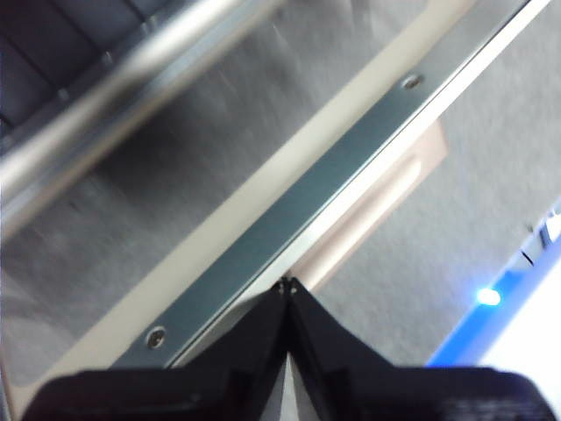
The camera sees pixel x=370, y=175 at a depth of 12.6 centimetres.
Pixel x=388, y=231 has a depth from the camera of 29.5 centimetres.
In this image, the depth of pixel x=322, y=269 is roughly 15.6 centimetres.
